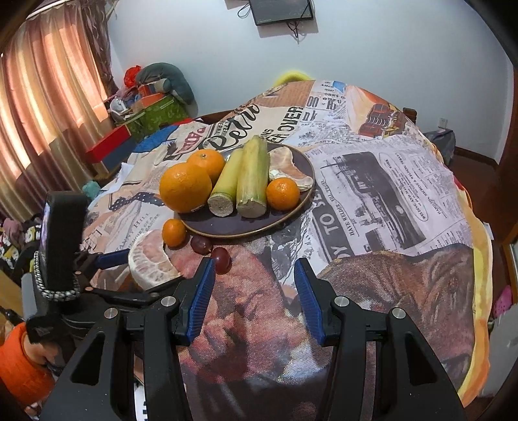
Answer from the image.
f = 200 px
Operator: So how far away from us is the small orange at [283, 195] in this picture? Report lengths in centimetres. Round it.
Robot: 21 centimetres
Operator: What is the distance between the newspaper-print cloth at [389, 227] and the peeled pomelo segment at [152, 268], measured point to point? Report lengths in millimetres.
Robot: 263 millimetres
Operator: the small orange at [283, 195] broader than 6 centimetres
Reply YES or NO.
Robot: NO
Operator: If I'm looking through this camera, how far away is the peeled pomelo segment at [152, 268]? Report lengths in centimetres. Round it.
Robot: 19 centimetres
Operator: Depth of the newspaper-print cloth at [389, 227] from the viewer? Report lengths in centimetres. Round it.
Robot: 19 centimetres
